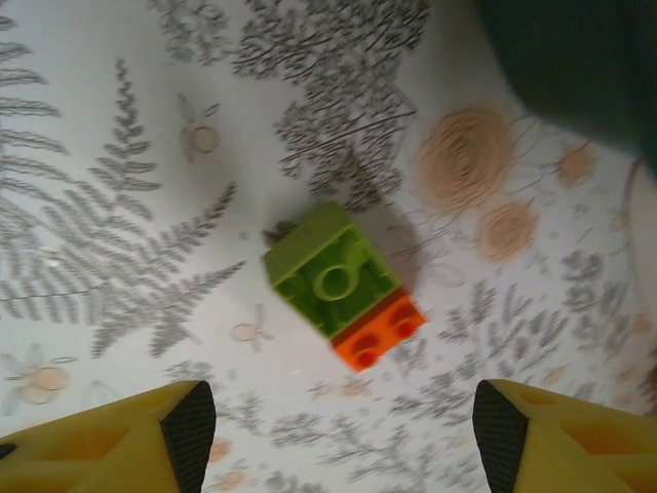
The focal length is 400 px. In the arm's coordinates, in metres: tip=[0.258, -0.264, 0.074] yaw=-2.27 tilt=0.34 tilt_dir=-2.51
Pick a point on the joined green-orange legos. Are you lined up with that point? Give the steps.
Joined green-orange legos: pixel (334, 280)
Going straight down, the gripper lands at: (299, 301)
Error right in the image: about 0.014 m
Error up in the image: about 0.001 m
Image right, in the arm's axes = (cos(yaw), sin(yaw)) = (cos(-2.27), sin(-2.27)) = (-0.644, -0.765)
Image up, in the arm's axes = (-sin(yaw), cos(yaw)) = (0.765, -0.644)
Move = error right * image right + error up * image up = 0.014 * (-0.644, -0.765) + 0.001 * (0.765, -0.644) = (-0.008, -0.011) m
New position = tip + move = (0.258, -0.264) + (-0.008, -0.011) = (0.250, -0.275) m
Distance to move = sqrt((-0.008)^2 + (-0.011)^2) = 0.014 m
Lined up (within 0.02 m)? 0.014 < 0.02, so yes
